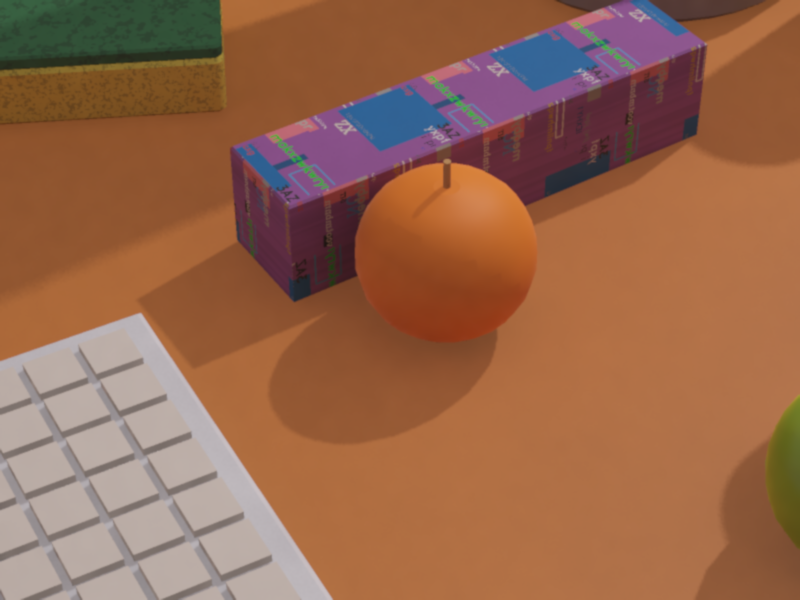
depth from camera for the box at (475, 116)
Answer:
Roughly 67.7 centimeters.
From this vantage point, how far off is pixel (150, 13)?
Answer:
That's 74.7 centimeters.
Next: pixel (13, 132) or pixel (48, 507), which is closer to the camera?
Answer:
The closer one is pixel (48, 507).
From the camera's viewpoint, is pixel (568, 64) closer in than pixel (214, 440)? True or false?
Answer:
False.
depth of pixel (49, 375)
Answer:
Roughly 61.6 centimeters from the viewpoint.
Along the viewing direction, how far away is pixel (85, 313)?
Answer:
Approximately 66.4 centimeters.
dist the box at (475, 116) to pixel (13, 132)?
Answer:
~18.6 centimeters
